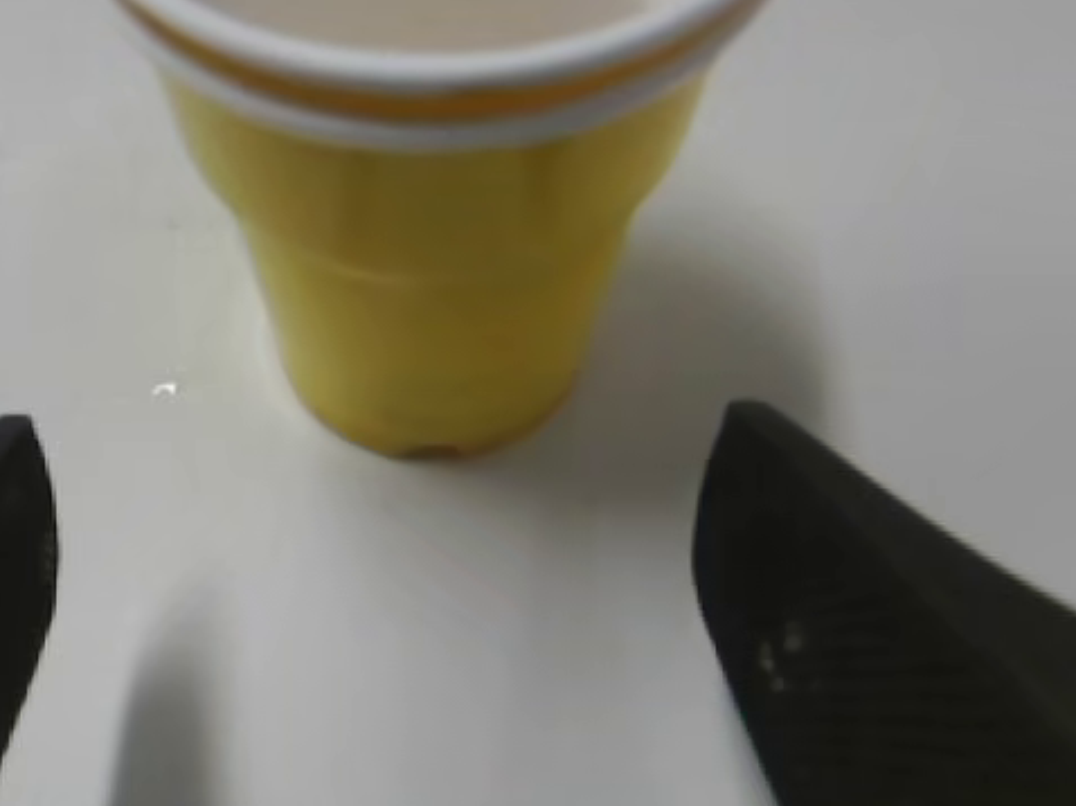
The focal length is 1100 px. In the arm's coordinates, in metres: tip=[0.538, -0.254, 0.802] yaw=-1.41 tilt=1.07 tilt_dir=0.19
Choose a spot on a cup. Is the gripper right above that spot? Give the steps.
Cup: pixel (433, 226)
Spot straight below the gripper: (393, 597)
Offset right in the image ≈ 0.007 m
Offset up in the image ≈ 0.011 m
Image right, in the arm's axes = (cos(yaw), sin(yaw)) = (cos(-1.41), sin(-1.41)) = (0.160, -0.987)
Image up, in the arm's axes = (-sin(yaw), cos(yaw)) = (0.987, 0.160)
Move = offset right * image right + offset up * image up = 0.007 * (0.160, -0.987) + 0.011 * (0.987, 0.160) = (0.012, -0.005) m
Target = tip + move = (0.538, -0.254) + (0.012, -0.005) = (0.550, -0.259) m
Length of the move = sqrt(0.012^2 + (-0.005)^2) = 0.013 m
Lined up (within 0.02 m)? 0.013 < 0.02, so yes
